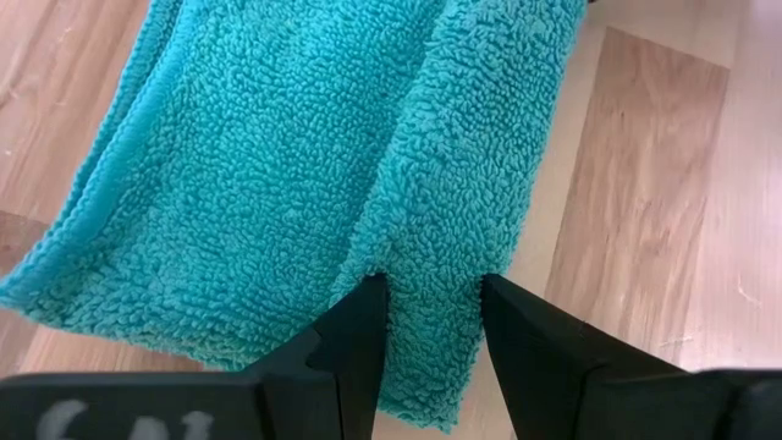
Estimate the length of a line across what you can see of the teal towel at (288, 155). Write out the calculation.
Real size ≈ 12.1 cm
Edges: (111, 107), (524, 220)
Size in the image = √((524 − 111)² + (220 − 107)²) = 428 px
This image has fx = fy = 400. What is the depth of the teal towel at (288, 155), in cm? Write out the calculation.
Distance from the camera = focal length × real size ÷ size in the image = 400 × 12.1 ÷ 428 = 11.3 cm
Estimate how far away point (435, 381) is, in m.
0.103
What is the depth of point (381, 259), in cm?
10.5
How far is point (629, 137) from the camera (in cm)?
12.5
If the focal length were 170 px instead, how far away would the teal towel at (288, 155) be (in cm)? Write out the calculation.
Distance from the camera = focal length × real size ÷ size in the image = 170 × 12.1 ÷ 428 = 4.8 cm
